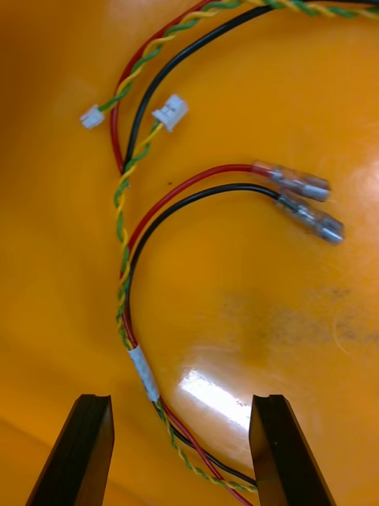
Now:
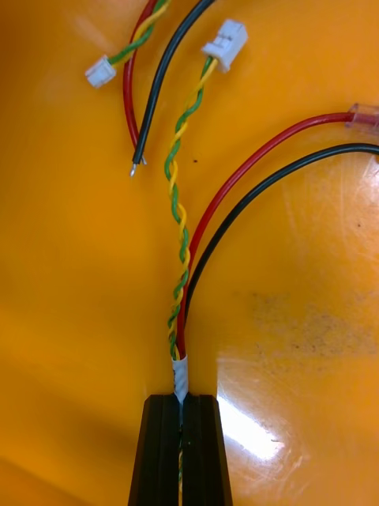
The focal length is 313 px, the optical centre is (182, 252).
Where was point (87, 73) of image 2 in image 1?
[81, 119]
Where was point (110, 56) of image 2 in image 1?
[100, 105]
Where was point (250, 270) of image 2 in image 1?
[220, 272]
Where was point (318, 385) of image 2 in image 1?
[284, 368]
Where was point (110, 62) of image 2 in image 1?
[100, 110]
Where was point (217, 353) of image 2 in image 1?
[197, 341]
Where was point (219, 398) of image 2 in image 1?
[200, 380]
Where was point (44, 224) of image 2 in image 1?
[51, 237]
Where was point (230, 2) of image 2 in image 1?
[192, 62]
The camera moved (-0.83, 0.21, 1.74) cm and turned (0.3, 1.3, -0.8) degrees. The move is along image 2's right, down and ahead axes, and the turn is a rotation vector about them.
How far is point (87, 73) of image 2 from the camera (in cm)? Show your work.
In image 1: (81, 119)
Lens distortion: small
Without the rotation = (81, 119) rotated by (-0.3, -1.3, 0.8) degrees = (75, 118)
Disparity in y = 118 - 73 = 45 px
Pixels from centre = 118 - 252 = -134 px
Depth = (focal length × move down - pixels from centre × move ahead) / disparity = (313 × 0.21 - (-134) × 1.74) / 45 = (65.73 - (-233.16)) / 45 = 298.89 / 45 = 6.6 cm
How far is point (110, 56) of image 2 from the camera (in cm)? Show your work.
In image 1: (100, 105)
Lens distortion: small
Without the rotation = (100, 105) rotated by (-0.3, -1.3, 0.8) degrees = (95, 105)
Disparity in y = 105 - 56 = 49 px
Pixels from centre = 105 - 252 = -147 px
Depth = (focal length × move down - pixels from centre × move ahead) / disparity = (313 × 0.21 - (-147) × 1.74) / 49 = (65.73 - (-255.78)) / 49 = 321.51 / 49 = 6.6 cm
